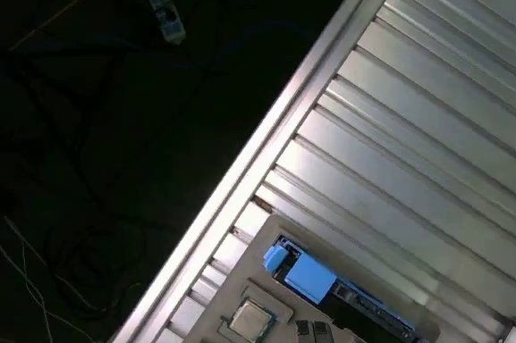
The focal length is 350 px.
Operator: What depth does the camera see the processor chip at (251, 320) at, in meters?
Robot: 0.350 m
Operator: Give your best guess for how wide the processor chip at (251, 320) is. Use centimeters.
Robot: 3.4 cm
